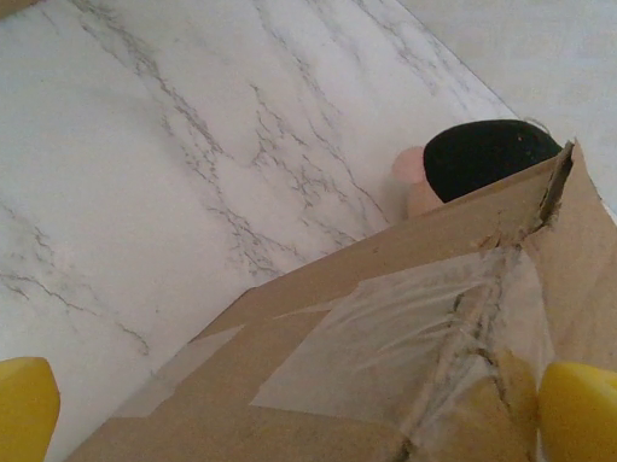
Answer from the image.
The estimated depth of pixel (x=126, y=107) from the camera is 0.233 m.
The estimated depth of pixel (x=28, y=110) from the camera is 0.205 m.
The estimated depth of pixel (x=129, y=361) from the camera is 0.197 m.
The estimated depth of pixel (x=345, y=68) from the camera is 0.339 m.
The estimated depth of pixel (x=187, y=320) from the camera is 0.217 m.
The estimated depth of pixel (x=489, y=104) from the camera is 0.438 m.
